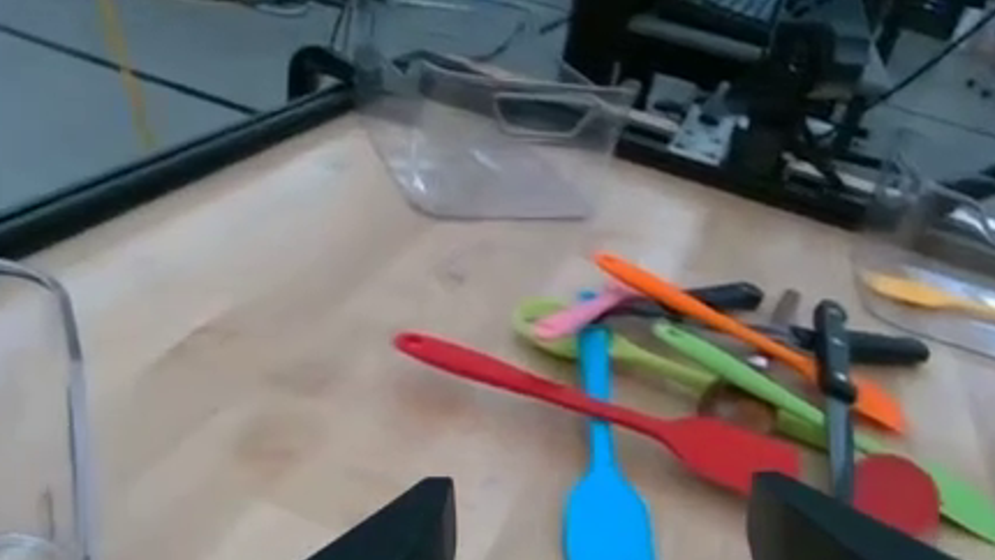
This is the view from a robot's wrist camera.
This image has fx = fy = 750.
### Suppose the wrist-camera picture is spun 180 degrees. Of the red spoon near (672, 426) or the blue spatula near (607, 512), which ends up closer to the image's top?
the blue spatula

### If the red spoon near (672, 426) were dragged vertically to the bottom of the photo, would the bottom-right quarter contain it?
yes

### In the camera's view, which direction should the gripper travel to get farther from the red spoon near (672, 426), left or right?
left

